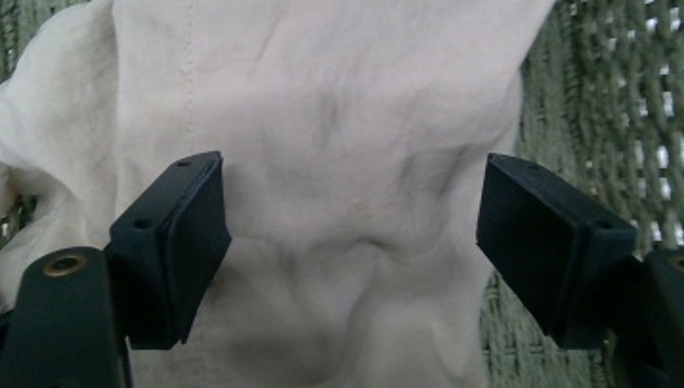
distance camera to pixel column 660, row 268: 0.069 m
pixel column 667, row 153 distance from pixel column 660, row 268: 0.082 m
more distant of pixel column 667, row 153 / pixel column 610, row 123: Pixel column 610, row 123
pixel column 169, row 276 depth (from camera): 0.074 m
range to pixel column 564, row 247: 0.077 m
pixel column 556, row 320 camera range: 0.081 m
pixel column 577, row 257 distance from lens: 0.076 m
